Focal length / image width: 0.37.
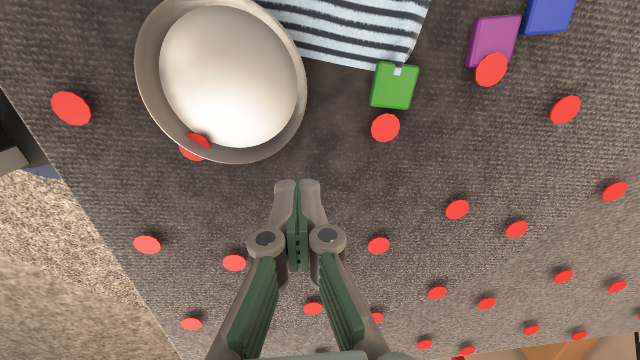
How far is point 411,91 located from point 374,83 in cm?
6.4

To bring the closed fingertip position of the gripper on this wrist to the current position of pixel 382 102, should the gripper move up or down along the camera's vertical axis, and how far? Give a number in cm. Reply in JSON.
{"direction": "up", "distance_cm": 14.6}

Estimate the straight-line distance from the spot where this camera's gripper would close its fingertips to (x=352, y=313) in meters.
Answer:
0.069

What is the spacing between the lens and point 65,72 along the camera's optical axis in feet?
1.241

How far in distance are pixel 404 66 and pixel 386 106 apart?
65 millimetres

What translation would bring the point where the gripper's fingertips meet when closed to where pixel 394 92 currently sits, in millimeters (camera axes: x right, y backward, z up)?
(134, -280, 161)

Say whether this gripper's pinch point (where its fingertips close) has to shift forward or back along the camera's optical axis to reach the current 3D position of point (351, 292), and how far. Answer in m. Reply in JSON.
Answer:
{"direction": "back", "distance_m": 0.056}

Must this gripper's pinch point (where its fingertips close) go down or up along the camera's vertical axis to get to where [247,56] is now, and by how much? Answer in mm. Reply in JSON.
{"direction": "up", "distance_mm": 205}

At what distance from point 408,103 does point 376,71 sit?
3.06 inches

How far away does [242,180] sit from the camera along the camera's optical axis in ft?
1.616

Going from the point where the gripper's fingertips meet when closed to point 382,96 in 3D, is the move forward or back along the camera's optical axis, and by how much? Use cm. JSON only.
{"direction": "forward", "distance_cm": 28.1}

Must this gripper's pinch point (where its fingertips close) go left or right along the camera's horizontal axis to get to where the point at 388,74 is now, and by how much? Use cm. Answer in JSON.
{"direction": "right", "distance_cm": 12.1}

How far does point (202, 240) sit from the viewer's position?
556 millimetres

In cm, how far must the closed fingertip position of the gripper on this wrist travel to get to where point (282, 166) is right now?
35.8

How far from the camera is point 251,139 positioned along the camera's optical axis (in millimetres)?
448

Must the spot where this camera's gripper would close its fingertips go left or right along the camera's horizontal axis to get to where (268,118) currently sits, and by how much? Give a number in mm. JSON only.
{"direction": "left", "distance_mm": 77}

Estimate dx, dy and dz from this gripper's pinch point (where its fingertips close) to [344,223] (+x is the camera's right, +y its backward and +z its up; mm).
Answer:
(67, -432, -81)

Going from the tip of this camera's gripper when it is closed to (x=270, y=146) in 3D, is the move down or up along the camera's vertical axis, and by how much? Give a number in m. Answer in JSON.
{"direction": "up", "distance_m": 0.075}

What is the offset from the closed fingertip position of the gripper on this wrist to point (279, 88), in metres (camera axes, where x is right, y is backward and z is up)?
(-0.054, -0.275, 0.166)

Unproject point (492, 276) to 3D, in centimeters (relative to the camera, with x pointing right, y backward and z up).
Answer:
(48.4, -70.7, -27.1)
